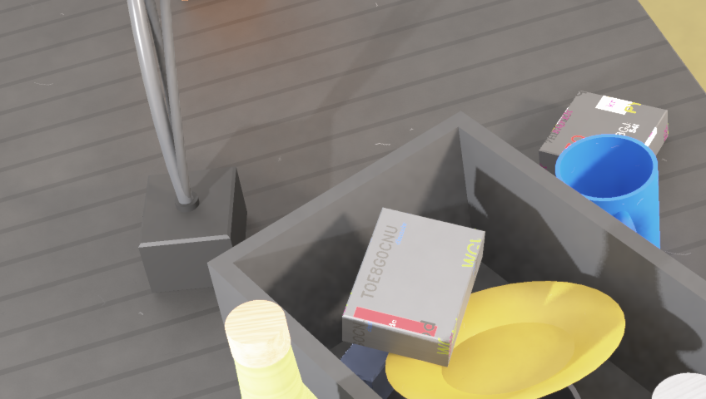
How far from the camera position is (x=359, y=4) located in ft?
4.705

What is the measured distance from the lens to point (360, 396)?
3.117 ft

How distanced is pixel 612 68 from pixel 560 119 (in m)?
0.100

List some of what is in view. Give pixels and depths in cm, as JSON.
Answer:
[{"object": "box", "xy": [413, 287], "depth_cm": 102.3}]

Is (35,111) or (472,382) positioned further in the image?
(35,111)

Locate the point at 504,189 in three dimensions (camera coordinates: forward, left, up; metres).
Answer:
(1.102, -0.097, 0.006)

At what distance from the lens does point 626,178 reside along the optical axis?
3.824 ft

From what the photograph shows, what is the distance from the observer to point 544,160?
4.039ft

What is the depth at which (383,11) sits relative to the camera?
4.667ft

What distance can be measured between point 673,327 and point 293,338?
224 mm

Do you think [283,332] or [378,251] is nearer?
[283,332]

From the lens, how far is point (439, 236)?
1047mm

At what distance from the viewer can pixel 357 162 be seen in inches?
50.56

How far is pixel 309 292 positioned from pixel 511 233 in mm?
138

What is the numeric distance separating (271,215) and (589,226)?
0.296 m

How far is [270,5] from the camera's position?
4.760 feet

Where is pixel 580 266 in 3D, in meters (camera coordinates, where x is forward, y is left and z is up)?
(1.069, -0.141, -0.042)

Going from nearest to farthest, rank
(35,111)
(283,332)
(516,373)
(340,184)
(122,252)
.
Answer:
(283,332) → (516,373) → (340,184) → (122,252) → (35,111)
